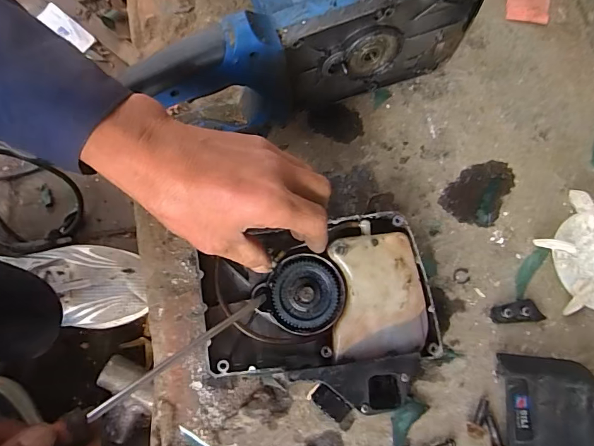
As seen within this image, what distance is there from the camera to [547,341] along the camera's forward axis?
0.386 m

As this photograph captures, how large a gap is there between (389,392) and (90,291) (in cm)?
36.3

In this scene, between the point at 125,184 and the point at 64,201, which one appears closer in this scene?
the point at 125,184

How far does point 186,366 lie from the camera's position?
1.280 feet

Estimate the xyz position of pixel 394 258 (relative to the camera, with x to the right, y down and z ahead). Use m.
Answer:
(0.082, 0.030, 0.352)

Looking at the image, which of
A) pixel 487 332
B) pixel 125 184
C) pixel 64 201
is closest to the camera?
pixel 125 184

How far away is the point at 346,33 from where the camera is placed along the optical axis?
370mm

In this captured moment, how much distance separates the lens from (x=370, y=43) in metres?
0.385

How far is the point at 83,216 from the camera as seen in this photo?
1.937 feet

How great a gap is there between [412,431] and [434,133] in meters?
0.292

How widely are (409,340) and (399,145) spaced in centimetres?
20.4

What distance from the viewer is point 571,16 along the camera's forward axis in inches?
19.12

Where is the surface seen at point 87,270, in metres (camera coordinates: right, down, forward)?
(-0.259, 0.059, 0.513)

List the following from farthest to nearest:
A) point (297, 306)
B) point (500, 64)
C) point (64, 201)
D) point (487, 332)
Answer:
point (64, 201) → point (500, 64) → point (487, 332) → point (297, 306)

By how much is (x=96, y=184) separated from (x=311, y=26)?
41.3 centimetres

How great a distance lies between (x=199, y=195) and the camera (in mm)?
252

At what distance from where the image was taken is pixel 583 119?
45.4cm

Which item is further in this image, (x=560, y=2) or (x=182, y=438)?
(x=560, y=2)

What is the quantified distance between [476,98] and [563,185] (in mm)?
128

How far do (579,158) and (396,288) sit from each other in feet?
0.871

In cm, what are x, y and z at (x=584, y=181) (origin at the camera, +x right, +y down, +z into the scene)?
(30.0, -4.3, 43.3)

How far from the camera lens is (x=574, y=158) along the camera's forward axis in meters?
0.442
